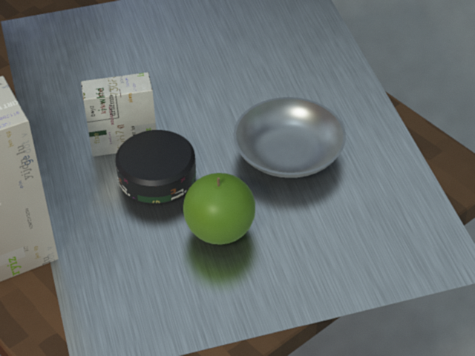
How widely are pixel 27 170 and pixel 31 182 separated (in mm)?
17

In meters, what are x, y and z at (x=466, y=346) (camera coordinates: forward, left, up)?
(1.689, -0.377, -0.278)

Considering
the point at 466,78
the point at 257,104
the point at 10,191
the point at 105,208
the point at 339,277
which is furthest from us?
the point at 466,78

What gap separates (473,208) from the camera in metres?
1.090

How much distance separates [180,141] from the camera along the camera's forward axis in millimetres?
1105

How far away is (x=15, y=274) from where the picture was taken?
102.2cm

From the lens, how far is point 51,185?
1.110 m

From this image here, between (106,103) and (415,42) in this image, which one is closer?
(106,103)

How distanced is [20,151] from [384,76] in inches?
53.35

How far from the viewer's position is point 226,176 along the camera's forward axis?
40.46 inches

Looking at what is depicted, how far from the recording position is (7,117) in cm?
90.2

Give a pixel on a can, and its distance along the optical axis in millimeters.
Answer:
(156, 166), 1079 millimeters

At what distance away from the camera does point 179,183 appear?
1076mm

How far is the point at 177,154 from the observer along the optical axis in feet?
3.579

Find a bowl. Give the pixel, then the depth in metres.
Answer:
(289,136), 1.152 metres

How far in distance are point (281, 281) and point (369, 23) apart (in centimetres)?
137.4

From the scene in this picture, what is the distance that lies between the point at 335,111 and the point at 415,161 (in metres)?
0.116

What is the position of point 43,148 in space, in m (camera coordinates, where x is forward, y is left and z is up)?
(1.150, 0.217, 0.033)

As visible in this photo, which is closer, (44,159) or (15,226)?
(15,226)
